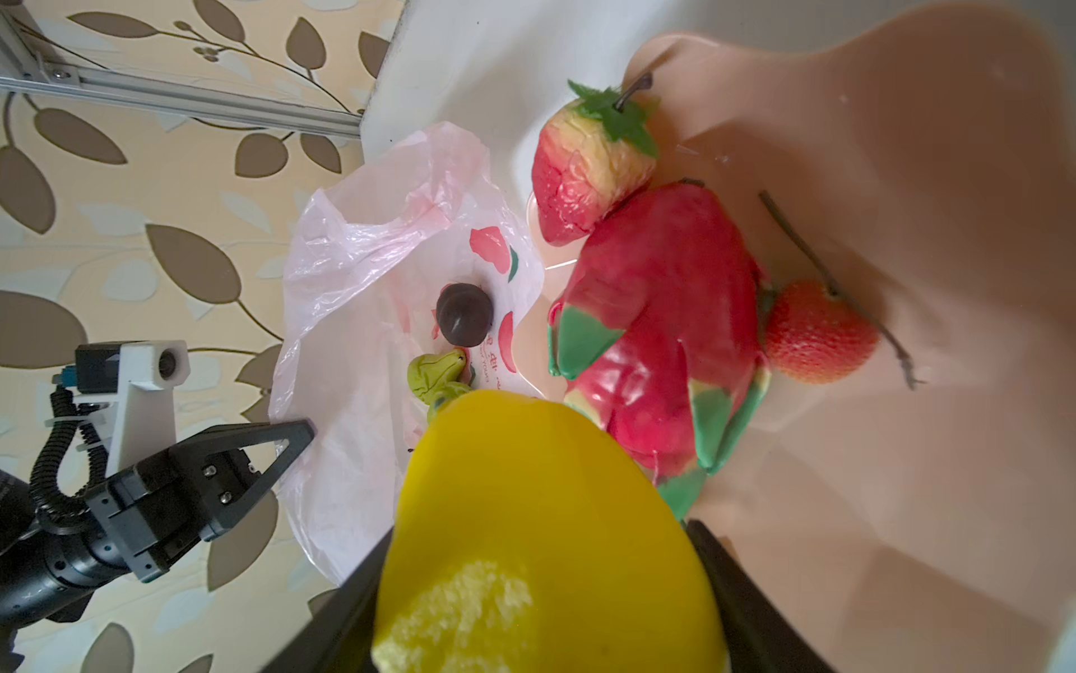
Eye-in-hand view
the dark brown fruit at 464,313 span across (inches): 2.4
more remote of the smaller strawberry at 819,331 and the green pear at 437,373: green pear
